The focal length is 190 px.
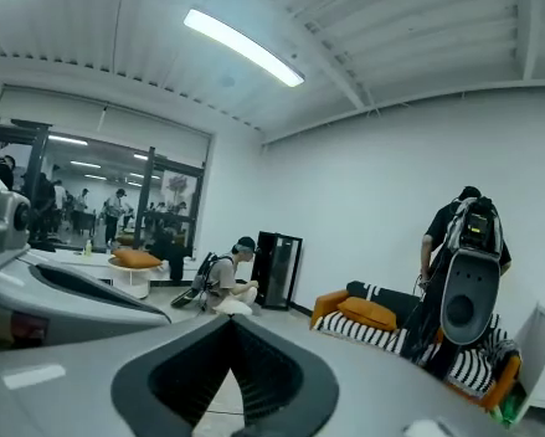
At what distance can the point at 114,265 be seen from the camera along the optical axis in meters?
1.518

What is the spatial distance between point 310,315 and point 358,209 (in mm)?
1488

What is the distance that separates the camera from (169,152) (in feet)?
8.160

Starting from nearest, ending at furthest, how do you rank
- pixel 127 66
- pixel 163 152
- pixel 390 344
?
pixel 390 344
pixel 127 66
pixel 163 152

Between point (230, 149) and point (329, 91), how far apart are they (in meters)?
1.734

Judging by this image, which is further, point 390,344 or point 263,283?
point 263,283

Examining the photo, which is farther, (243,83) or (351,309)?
(243,83)

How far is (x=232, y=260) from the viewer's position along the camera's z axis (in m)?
1.831

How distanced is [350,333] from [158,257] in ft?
8.228

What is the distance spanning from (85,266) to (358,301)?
3.134 meters

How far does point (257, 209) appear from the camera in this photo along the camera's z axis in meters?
3.398

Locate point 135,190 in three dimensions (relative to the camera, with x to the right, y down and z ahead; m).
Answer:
(-1.930, -0.415, 2.215)

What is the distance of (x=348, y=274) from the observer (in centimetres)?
214.4

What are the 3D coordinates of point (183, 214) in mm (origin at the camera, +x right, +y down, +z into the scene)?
(-1418, -73, 2761)

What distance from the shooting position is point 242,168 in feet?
10.380

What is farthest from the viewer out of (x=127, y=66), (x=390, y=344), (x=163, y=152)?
(x=163, y=152)

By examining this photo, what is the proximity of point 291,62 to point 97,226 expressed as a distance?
315.9cm

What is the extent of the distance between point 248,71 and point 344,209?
1.996 meters

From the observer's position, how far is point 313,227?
257.7 centimetres

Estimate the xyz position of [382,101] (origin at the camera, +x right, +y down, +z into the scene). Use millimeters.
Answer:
(1311, -1313, 1866)

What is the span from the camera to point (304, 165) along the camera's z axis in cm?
280.2

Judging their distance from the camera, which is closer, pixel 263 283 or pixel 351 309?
pixel 351 309

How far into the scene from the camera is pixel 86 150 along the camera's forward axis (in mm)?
1670
